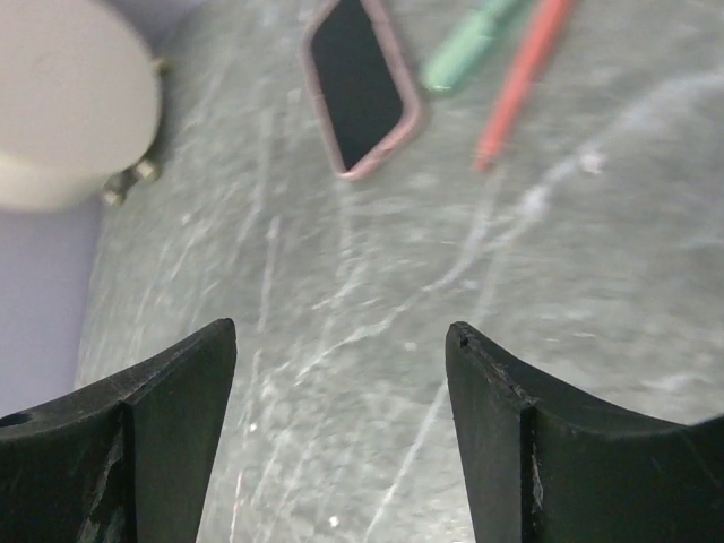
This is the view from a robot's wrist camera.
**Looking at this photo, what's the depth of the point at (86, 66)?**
roughly 55.6 centimeters

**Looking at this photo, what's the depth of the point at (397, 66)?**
roughly 31.9 centimeters

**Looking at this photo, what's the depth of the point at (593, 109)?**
roughly 23.6 centimeters

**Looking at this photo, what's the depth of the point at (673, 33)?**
roughly 21.5 centimeters

